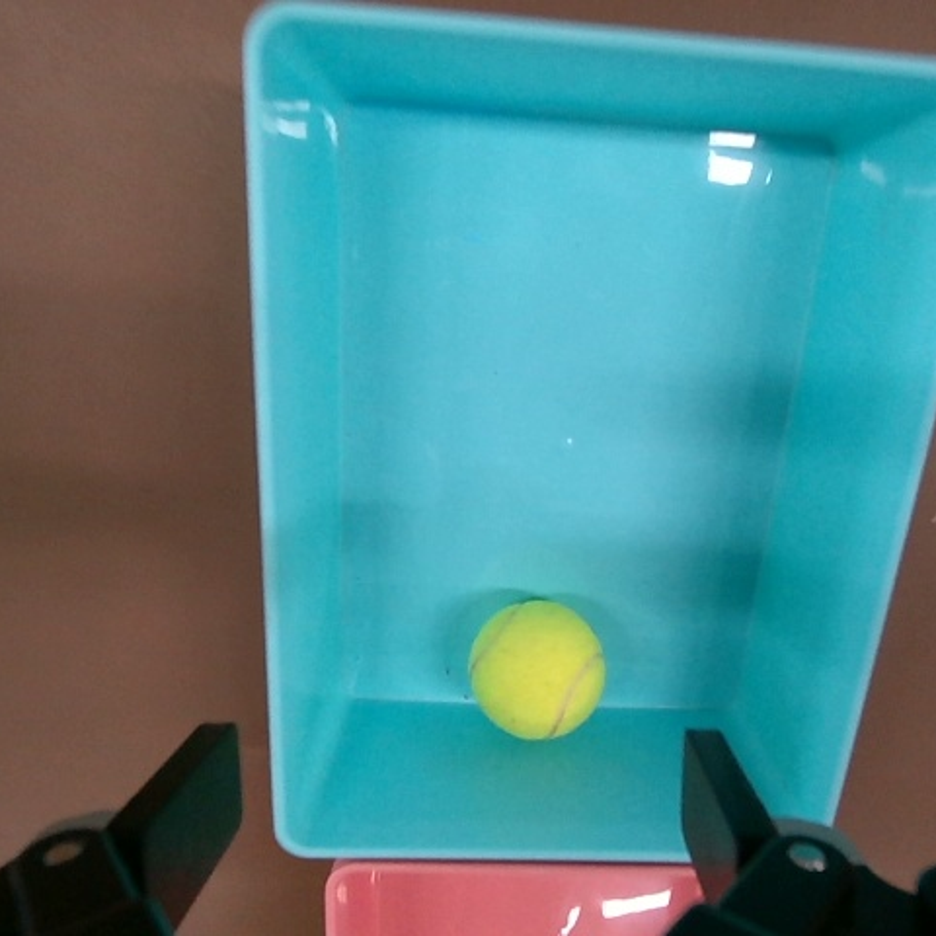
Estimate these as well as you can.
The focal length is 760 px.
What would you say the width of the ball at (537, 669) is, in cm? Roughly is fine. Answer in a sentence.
The estimated width of the ball at (537, 669) is 6 centimeters.
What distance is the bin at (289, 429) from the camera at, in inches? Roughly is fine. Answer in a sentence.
The bin at (289, 429) lies at roughly 11 inches from the camera.
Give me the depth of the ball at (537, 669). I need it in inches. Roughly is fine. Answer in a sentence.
The camera is separated from the ball at (537, 669) by 13 inches.
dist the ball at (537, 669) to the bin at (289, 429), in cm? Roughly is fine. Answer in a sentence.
The direct distance between the ball at (537, 669) and the bin at (289, 429) works out to 15 centimeters.
